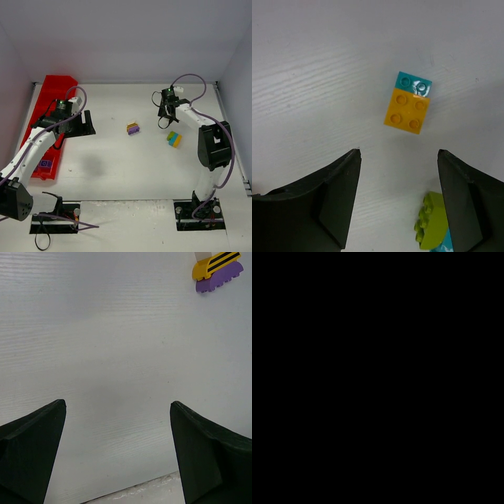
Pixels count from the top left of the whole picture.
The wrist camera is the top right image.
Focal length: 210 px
Prompt: what is distance of the lime green brick at (434, 221) to the camera
Answer in a sentence.
Response: The depth of the lime green brick at (434, 221) is 7.6 inches.

Prompt: Do I correct left or right to get aligned with the teal brick at (413, 84)? Answer in a sentence.
Response: The teal brick at (413, 84) lies to the gripper's right.

Prompt: How far to the side of the end effector does the lime green brick at (434, 221) lie? Answer in a sentence.
Response: For the fingers to line up with the lime green brick at (434, 221), the hand should shift 1.3 inches right.

